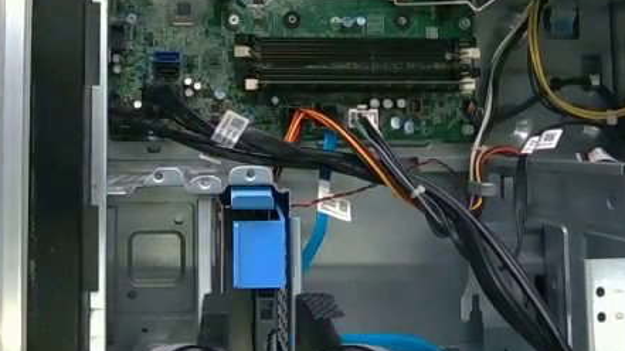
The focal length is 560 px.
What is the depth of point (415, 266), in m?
0.39
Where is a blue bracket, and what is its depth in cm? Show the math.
Position in the image: (258, 222)
Opposite edges: (257, 186), (261, 288)
Apparent size = √((261 − 257)² + (288 − 186)²) = 102 px
True size ≈ 4.0 cm
Depth = focal length × true size / apparent size = 560 × 4.0 / 102 = 22.0 cm
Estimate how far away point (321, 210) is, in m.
0.32
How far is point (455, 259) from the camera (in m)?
0.39
